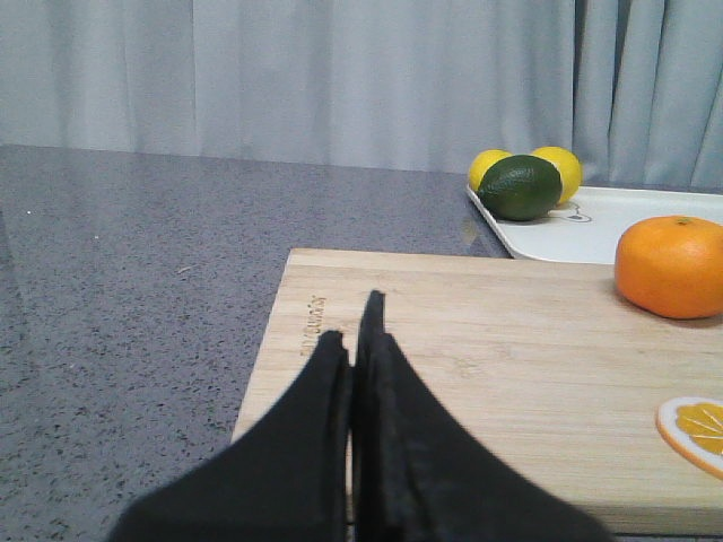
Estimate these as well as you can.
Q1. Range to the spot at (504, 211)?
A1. 54.9 centimetres

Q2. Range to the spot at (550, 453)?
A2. 22.3 centimetres

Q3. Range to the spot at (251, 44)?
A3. 72.4 centimetres

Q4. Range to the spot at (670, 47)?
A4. 73.8 centimetres

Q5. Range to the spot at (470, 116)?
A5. 76.2 centimetres

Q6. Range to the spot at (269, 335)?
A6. 29.3 centimetres

